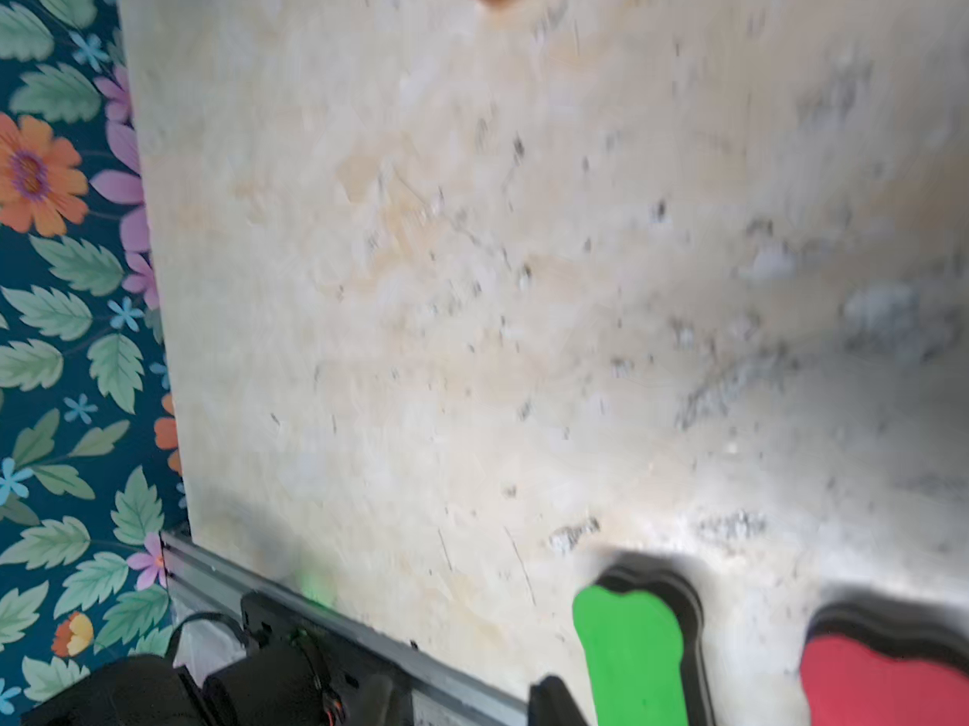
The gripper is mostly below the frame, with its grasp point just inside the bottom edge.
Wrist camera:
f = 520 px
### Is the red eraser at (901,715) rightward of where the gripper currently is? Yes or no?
Yes

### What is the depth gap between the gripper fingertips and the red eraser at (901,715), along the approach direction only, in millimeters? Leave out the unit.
20

